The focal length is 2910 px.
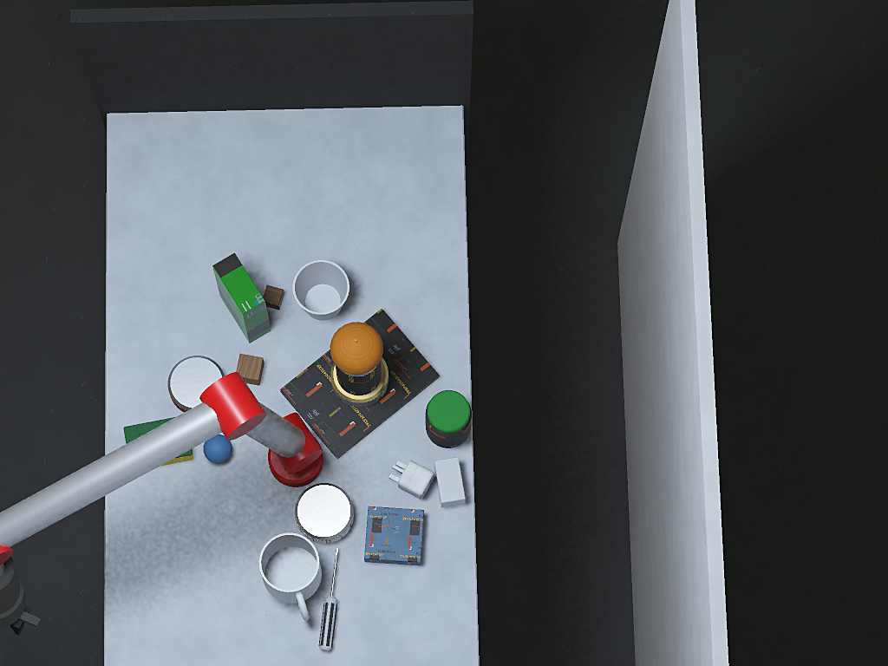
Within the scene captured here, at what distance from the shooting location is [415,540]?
422.3 cm

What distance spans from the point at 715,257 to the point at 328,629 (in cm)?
132.8

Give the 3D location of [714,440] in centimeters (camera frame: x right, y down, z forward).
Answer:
(34.9, 13.9, 376.4)

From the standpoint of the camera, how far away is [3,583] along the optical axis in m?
3.895

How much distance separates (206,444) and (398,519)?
11.86 inches

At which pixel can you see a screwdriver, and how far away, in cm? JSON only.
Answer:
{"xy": [329, 617], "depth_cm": 420.2}

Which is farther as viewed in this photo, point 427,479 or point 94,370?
point 94,370

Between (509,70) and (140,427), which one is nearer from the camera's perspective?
(140,427)

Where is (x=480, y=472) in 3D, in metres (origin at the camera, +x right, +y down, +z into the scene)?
(0.065, 0.244, 5.104)

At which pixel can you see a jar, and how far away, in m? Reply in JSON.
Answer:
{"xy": [448, 419], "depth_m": 4.192}

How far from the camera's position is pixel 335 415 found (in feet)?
14.061

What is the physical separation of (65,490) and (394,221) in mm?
804

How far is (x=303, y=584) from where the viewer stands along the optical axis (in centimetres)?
423.0

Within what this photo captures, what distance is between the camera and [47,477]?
5098 mm

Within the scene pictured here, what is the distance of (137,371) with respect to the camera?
431.6cm

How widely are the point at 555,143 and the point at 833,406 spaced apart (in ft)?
2.263

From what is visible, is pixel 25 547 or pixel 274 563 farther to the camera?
pixel 25 547

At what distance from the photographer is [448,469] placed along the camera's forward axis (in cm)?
424.2

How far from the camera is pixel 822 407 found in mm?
5138
